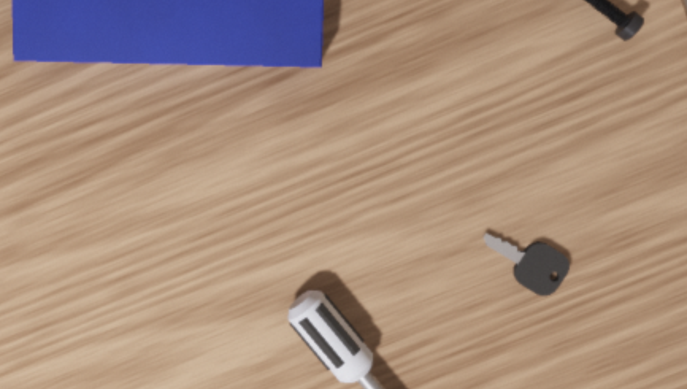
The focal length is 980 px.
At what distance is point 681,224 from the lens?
16.60 inches

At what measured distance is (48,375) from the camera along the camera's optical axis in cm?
41.4

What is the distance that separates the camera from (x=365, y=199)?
41.1 centimetres

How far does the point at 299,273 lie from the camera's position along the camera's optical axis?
0.414 meters

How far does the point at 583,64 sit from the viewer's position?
0.408 meters

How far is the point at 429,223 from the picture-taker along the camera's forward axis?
414mm

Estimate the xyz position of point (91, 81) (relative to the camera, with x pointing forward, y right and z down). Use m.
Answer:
(0.395, -0.103, -0.046)

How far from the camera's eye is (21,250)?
405mm

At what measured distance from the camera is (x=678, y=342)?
0.430 m
